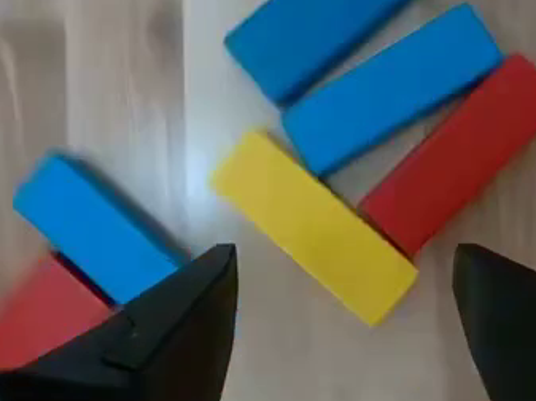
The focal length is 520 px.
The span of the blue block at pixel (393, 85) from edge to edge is 1.0 inches.
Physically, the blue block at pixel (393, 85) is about 2.9 inches in length.
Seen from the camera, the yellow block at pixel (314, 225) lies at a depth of 6.7 inches.
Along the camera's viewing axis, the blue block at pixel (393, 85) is 6.7 inches out.
